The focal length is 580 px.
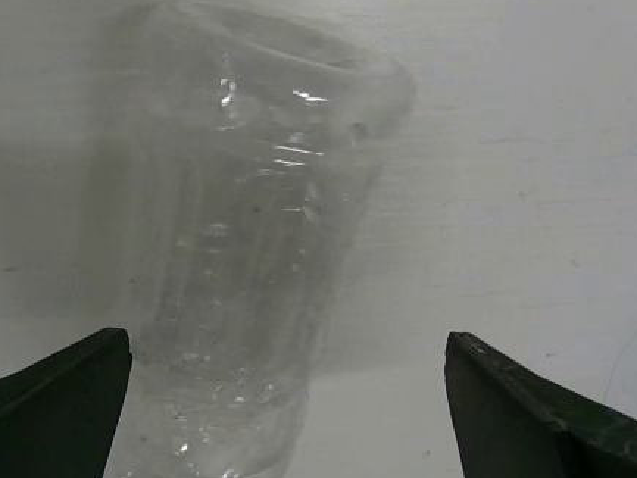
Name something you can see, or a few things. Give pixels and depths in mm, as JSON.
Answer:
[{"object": "unlabelled bottle", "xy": [242, 274], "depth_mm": 200}]

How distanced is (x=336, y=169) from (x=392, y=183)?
2.0cm

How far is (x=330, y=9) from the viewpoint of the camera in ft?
0.531

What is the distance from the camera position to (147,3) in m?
0.151

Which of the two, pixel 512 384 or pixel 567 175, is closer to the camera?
pixel 512 384

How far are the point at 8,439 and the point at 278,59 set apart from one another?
11.9cm

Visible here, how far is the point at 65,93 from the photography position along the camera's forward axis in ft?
0.517

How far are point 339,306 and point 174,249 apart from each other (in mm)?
65

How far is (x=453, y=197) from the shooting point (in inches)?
7.95

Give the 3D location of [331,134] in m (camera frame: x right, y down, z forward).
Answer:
(0.004, -0.032, 0.180)

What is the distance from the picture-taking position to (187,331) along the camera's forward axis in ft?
0.678

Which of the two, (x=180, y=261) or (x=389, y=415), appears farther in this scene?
(x=389, y=415)

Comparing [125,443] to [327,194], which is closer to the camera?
[327,194]

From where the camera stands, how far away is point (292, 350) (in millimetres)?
222

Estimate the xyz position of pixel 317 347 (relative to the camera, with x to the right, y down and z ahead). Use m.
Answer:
(-0.001, 0.043, 0.224)

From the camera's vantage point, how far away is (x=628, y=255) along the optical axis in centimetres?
23.4

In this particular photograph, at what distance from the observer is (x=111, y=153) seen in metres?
0.168

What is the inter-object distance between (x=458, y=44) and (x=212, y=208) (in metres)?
0.089
